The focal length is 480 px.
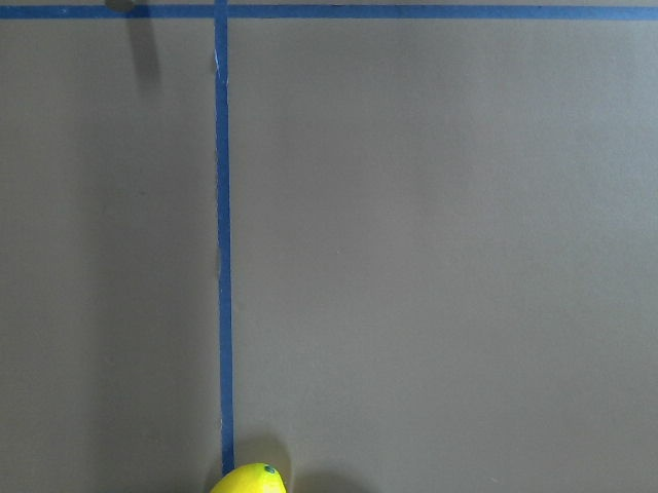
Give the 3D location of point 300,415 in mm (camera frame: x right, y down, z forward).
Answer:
(-24, 137, 381)

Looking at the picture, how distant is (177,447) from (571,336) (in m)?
0.328

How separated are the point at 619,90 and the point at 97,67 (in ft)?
1.332

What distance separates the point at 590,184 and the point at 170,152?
33.1 cm

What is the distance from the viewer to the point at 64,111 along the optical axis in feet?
1.192

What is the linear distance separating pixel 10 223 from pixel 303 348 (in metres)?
0.247

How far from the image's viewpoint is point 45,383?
37.4 cm

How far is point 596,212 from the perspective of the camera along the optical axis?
37.8 centimetres

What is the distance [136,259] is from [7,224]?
0.102 metres

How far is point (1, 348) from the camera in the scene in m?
0.372

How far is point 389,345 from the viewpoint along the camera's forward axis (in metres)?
0.380

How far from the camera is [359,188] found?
372 mm

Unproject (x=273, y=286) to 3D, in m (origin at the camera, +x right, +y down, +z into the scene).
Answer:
(-0.044, 0.032, 0.375)

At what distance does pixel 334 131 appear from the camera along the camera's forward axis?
36.9 cm

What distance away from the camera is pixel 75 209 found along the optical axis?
14.47 inches

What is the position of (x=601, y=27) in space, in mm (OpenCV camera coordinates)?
(212, -171, 370)

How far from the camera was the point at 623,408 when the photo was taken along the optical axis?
1.270ft

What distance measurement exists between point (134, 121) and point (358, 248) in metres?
0.198
